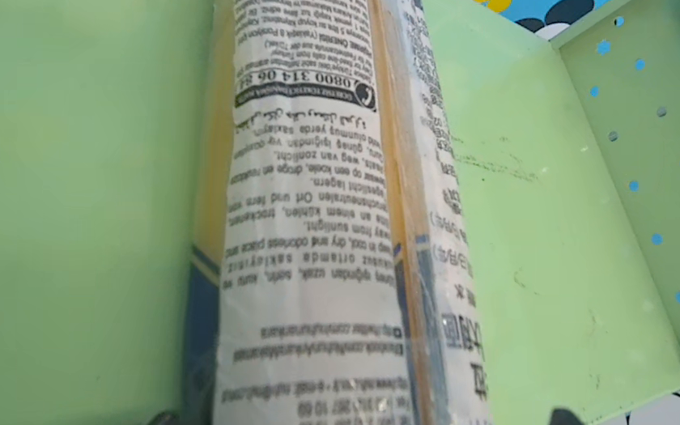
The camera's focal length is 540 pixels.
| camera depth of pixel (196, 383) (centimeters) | 10.6 |
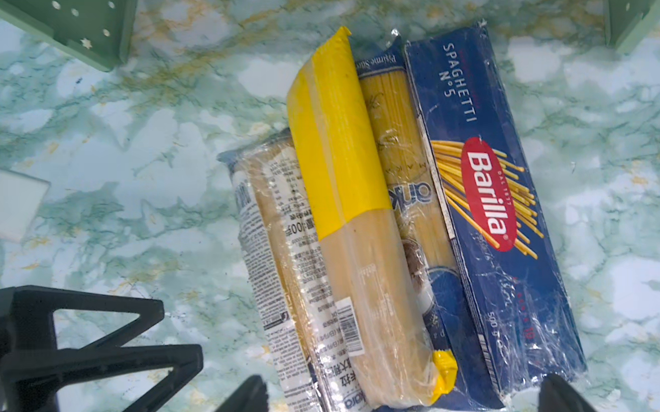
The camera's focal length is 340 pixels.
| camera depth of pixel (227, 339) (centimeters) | 33.0 |
